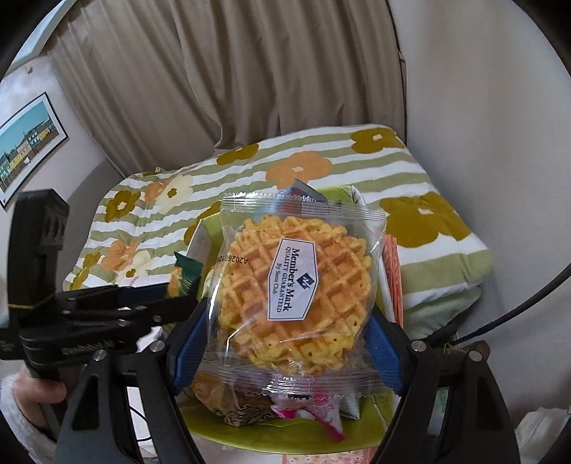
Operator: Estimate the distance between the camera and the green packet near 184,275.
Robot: 152 mm
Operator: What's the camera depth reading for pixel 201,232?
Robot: 323 mm
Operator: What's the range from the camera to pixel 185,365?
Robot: 67 mm
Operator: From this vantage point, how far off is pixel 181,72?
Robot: 908 mm
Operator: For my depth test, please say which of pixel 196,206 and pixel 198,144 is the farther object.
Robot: Pixel 198,144
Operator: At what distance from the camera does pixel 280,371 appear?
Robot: 90 mm
